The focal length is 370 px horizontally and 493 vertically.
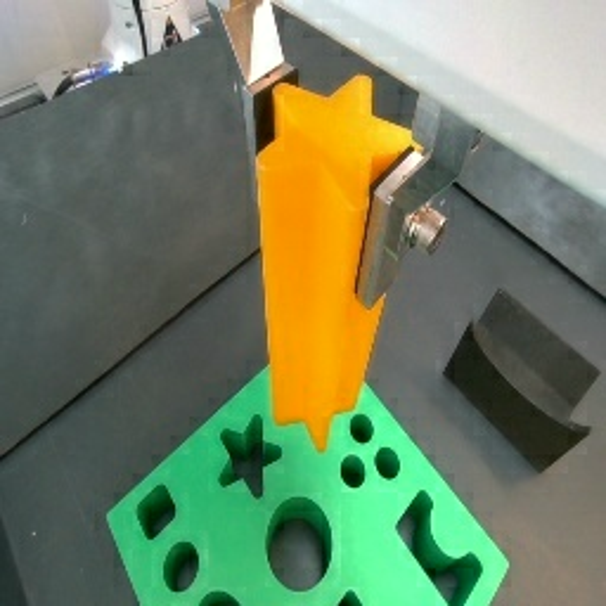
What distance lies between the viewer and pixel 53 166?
1.188ft

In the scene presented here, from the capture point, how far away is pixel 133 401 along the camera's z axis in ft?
1.300

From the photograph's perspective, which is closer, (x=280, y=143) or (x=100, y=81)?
(x=280, y=143)

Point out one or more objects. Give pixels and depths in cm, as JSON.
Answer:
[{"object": "green block", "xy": [233, 517], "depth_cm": 29.9}]

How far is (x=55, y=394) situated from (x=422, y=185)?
0.409 m

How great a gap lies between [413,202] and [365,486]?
0.820ft

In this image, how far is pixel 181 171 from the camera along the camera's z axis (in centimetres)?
43.5

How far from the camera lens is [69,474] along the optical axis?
14.08 inches

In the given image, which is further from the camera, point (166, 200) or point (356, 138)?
point (166, 200)

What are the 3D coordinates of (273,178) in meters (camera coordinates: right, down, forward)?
(-0.007, -0.031, 0.121)

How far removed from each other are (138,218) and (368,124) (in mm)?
353

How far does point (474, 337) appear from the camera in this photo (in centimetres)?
37.3

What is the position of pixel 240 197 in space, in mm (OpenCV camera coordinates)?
(-73, -106, 487)

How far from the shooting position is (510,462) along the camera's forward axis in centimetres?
37.9

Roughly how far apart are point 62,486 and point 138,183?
0.244 meters

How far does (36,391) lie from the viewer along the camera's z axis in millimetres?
373

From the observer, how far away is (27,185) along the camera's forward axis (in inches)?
13.86

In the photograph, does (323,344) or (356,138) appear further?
(323,344)
